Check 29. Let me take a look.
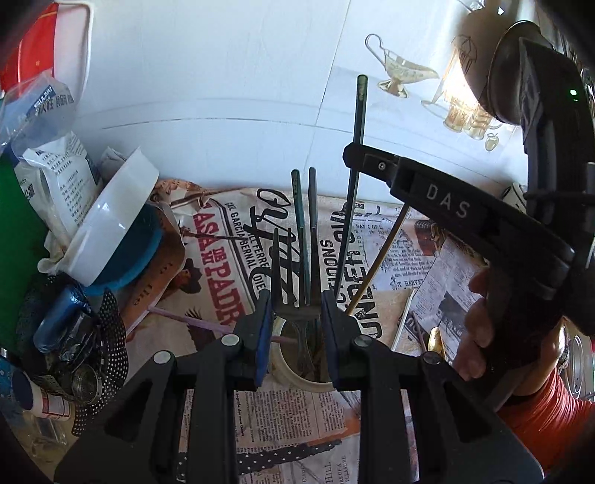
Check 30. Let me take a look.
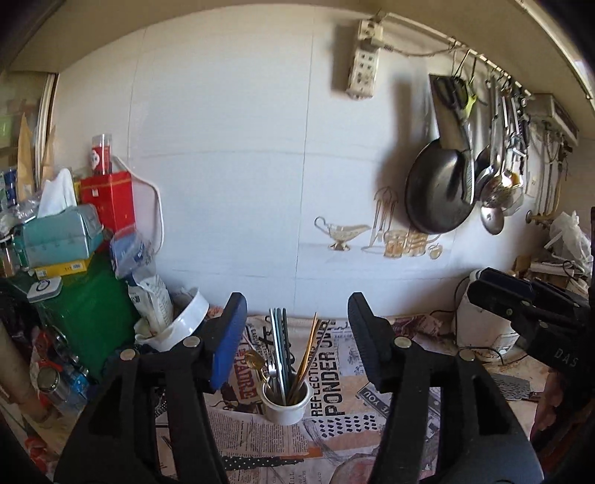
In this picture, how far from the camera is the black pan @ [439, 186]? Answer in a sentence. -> The estimated depth of the black pan @ [439, 186] from the camera is 40.1 centimeters.
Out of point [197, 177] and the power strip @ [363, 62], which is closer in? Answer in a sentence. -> Of point [197, 177] and the power strip @ [363, 62], the shallower in depth is the power strip @ [363, 62].
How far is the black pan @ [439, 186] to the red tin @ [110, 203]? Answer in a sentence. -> Measured in 3D, the distance from the black pan @ [439, 186] to the red tin @ [110, 203] is 71.2 centimeters.
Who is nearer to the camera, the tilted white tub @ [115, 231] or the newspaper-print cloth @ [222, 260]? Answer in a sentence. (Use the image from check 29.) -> When the tilted white tub @ [115, 231] and the newspaper-print cloth @ [222, 260] are compared by distance to the camera, the closer is the tilted white tub.
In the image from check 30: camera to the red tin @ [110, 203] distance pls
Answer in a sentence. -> From where the picture was taken, the red tin @ [110, 203] is about 37.5 centimeters away.
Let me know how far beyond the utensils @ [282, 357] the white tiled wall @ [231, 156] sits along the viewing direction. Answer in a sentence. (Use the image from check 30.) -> Measured from the camera, the white tiled wall @ [231, 156] sits behind the utensils @ [282, 357] by 6.8 centimeters.
